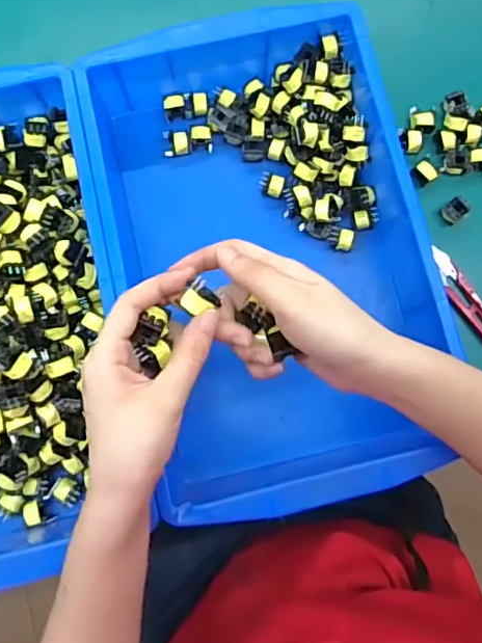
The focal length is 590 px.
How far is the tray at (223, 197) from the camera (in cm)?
47.9
